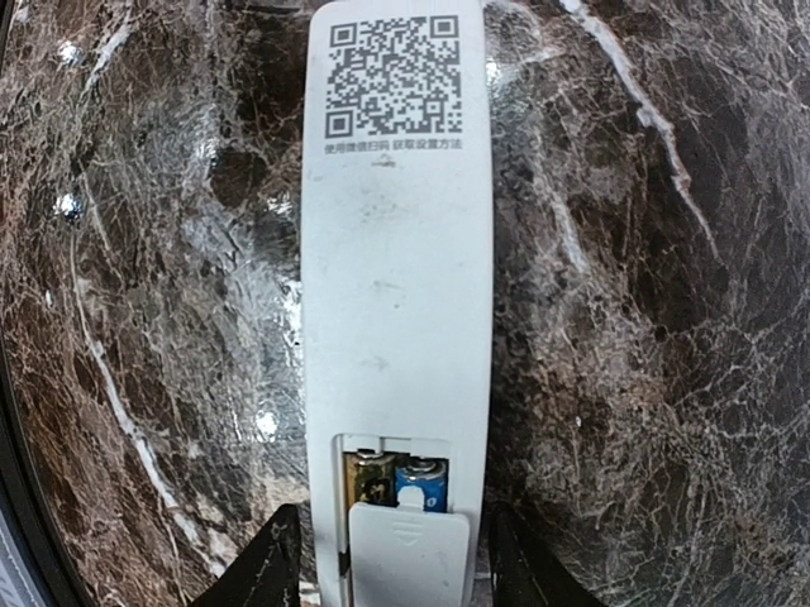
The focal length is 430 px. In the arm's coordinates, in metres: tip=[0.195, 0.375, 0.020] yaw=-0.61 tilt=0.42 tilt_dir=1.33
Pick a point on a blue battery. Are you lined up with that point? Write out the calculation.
Blue battery: pixel (420, 473)
Spot straight below the gripper: (394, 524)
Error right in the image ≈ 0.007 m
Error up in the image ≈ 0.021 m
Image right, in the arm's axes = (cos(yaw), sin(yaw)) = (cos(-0.61), sin(-0.61)) = (0.820, -0.573)
Image up, in the arm's axes = (-sin(yaw), cos(yaw)) = (0.573, 0.820)
Move = error right × image right + error up × image up = 0.007 × (0.820, -0.573) + 0.021 × (0.573, 0.820) = (0.018, 0.013) m
Target = tip + move = (0.195, 0.375) + (0.018, 0.013) = (0.213, 0.388) m
Length of the move = √(0.018² + 0.013²) = 0.022 m
Lined up (within 0.02 m)? 0.022 ≥ 0.02, so no
